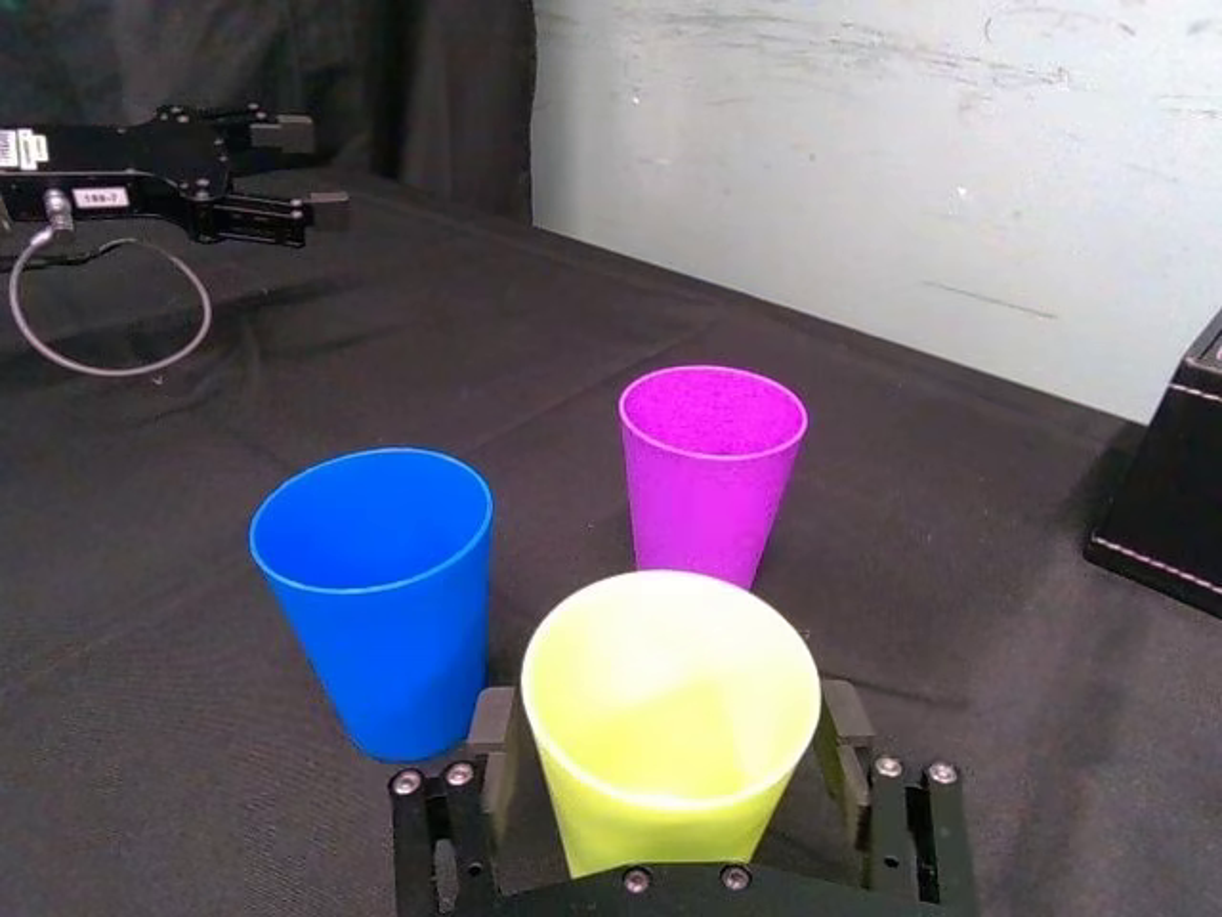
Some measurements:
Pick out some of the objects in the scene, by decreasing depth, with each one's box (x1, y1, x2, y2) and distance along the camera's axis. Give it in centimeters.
1. purple cup: [619, 365, 808, 588], 30.4 cm
2. black leather box: [1085, 313, 1222, 617], 29.4 cm
3. blue cup: [250, 447, 493, 762], 24.8 cm

